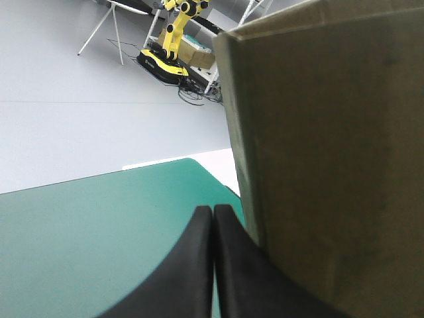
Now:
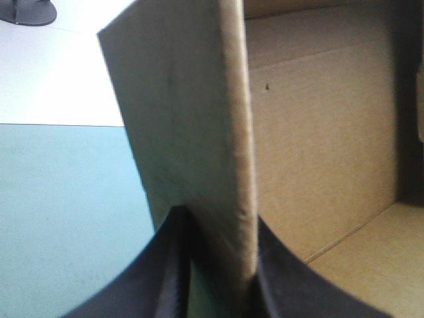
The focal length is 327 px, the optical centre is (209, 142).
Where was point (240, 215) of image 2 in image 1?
moved
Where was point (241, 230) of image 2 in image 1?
moved
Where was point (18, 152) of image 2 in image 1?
out of view
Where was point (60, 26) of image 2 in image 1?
out of view
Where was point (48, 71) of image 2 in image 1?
out of view
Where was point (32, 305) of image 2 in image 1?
out of view
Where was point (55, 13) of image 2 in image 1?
out of view
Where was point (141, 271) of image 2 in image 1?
on the gripper
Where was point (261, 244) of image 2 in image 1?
on the gripper
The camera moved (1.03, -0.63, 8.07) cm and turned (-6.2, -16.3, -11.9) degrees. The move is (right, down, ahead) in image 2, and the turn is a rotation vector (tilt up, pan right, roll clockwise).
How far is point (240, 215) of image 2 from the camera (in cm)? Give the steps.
Match in image 1: it moved, so can't triangulate
Estimated depth ≈ 8.3 cm
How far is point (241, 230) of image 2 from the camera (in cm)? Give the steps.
Match in image 1: it moved, so can't triangulate
Estimated depth ≈ 8.4 cm
